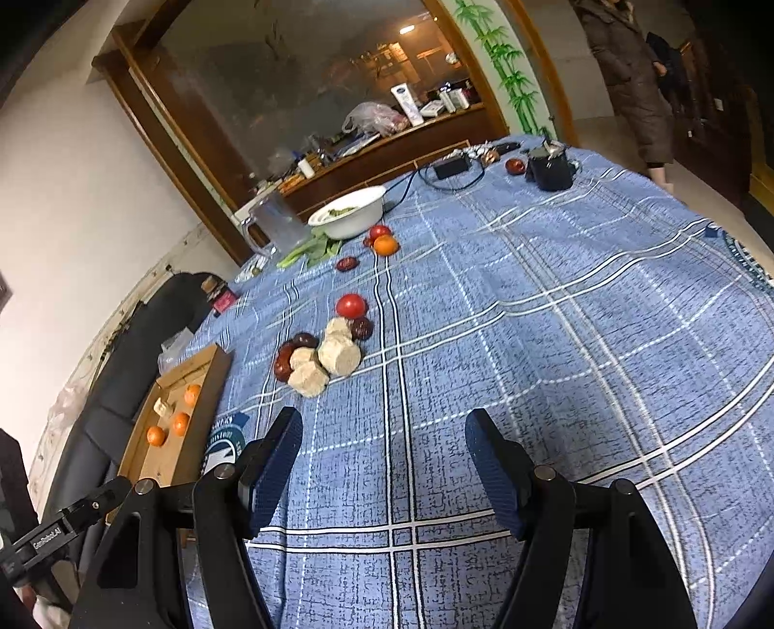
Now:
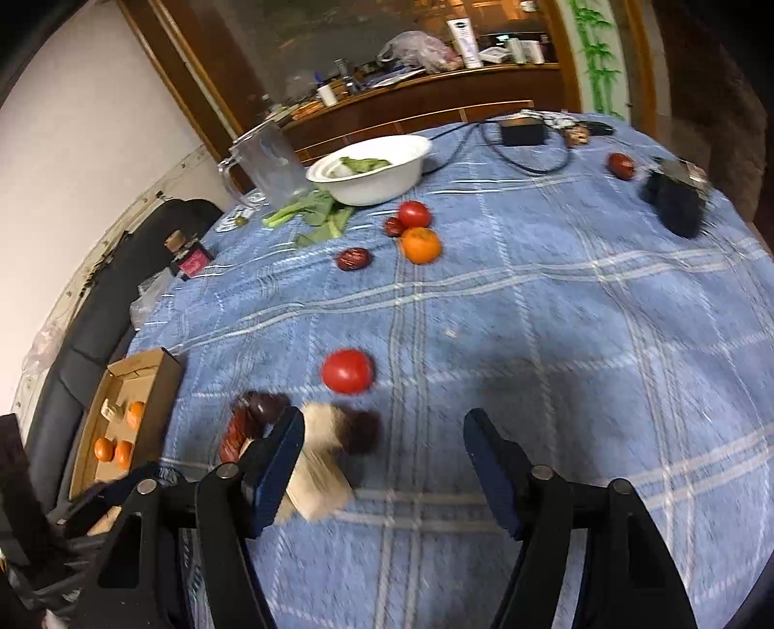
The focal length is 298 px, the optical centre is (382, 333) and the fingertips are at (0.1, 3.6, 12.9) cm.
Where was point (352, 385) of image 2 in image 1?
[355, 310]
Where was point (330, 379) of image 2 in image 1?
[342, 308]
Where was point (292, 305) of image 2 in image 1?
[311, 296]
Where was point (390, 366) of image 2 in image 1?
[376, 300]
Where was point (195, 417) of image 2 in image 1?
[247, 378]
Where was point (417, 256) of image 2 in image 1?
[383, 250]
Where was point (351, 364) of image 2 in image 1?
[353, 299]
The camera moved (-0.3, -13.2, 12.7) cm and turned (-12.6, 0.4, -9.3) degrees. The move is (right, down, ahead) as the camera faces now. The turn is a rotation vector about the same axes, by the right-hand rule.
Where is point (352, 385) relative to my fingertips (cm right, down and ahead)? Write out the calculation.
Match in image 1: (355, 310)
Lens distortion: small
Corrected for the turn = (355, 310) rotated by (12.6, -0.4, 9.3) degrees = (361, 238)
Disparity in y = 238 - 385 = -147 px
Pixels from centre = 238 - 333 = -95 px
Depth = (focal length · move down - pixels from centre · move ahead) / disparity = (298 · (-13.2) - (-95) · 12.7) / (-147) = (-3933.6 - (-1206.5)) / (-147) = -2727.1 / (-147) = 18.6 cm
Right of the camera = (x - centre x) · depth / focal length = (352 - 382) · 18.6 / 298 = -1.9 cm
Down from the camera = (y - centre y) · depth / focal length = (385 - 333) · 18.6 / 298 = 3.2 cm
From the fingertips = (right, down, depth) - fingertips = (-1.9, 3.2, 18.6) - (0.1, 3.6, 12.9) = (-2.0, -0.4, 5.7) cm
Would the fingertips close on that exact spot? no
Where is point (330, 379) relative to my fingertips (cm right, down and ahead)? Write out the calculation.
Match in image 1: (342, 308)
Lens distortion: small
Corrected for the turn = (342, 308) rotated by (12.6, -0.4, 9.3) degrees = (348, 233)
Disparity in y = 233 - 379 = -146 px
Pixels from centre = 233 - 333 = -100 px
Depth = (focal length · move down - pixels from centre · move ahead) / disparity = (298 · (-13.2) - (-100) · 12.7) / (-146) = (-3933.6 - (-1270)) / (-146) = -2663.6 / (-146) = 18.2 cm
Right of the camera = (x - centre x) · depth / focal length = (330 - 382) · 18.2 / 298 = -3.2 cm
Down from the camera = (y - centre y) · depth / focal length = (379 - 333) · 18.2 / 298 = 2.8 cm
From the fingertips = (right, down, depth) - fingertips = (-3.2, 2.8, 18.2) - (0.1, 3.6, 12.9) = (-3.3, -0.8, 5.3) cm
Would the fingertips close on that exact spot? no
